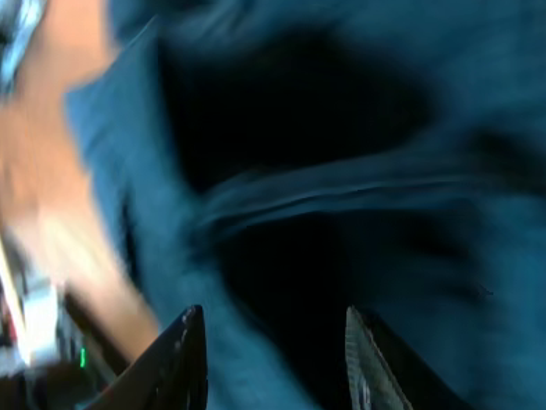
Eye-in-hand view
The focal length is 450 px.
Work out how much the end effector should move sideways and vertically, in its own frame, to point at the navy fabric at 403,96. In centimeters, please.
Right: 4.1 cm, then up: 2.7 cm.
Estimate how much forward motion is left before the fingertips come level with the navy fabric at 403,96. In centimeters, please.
About 8.2 cm.
